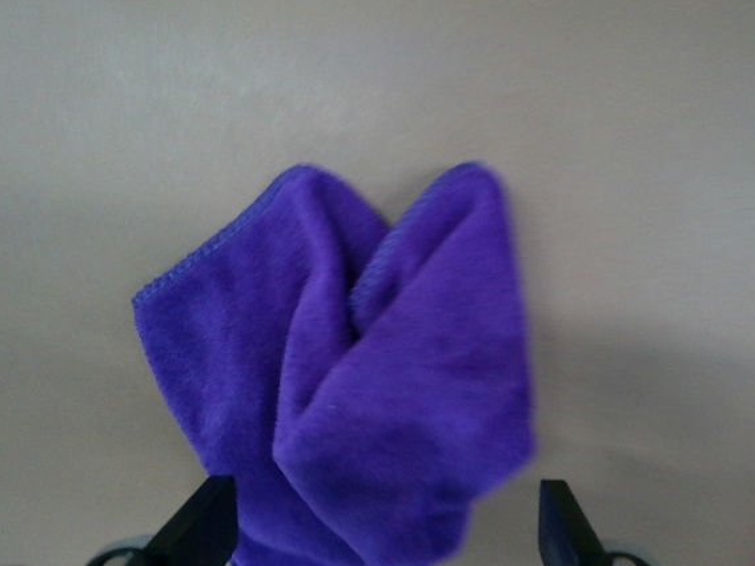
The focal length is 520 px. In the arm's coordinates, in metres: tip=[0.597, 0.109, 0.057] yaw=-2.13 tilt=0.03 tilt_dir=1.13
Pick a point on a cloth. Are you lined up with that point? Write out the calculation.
Cloth: pixel (336, 353)
Going straight down, the gripper lands at: (396, 469)
Offset right in the picture ≈ -0.021 m
Offset up in the picture ≈ 0.039 m
Picture right, in the arm's axes = (cos(yaw), sin(yaw)) = (cos(-2.13), sin(-2.13)) = (-0.531, -0.848)
Picture up, in the arm's axes = (-sin(yaw), cos(yaw)) = (0.848, -0.531)
Move = offset right × picture right + offset up × picture up = -0.021 × (-0.531, -0.848) + 0.039 × (0.848, -0.531) = (0.044, -0.003) m
Goal = tip + move = (0.597, 0.109) + (0.044, -0.003) = (0.641, 0.106) m
Distance to move = √(0.044² + (-0.003)²) = 0.044 m
Lined up (within 0.02 m)? 0.044 ≥ 0.02, so no
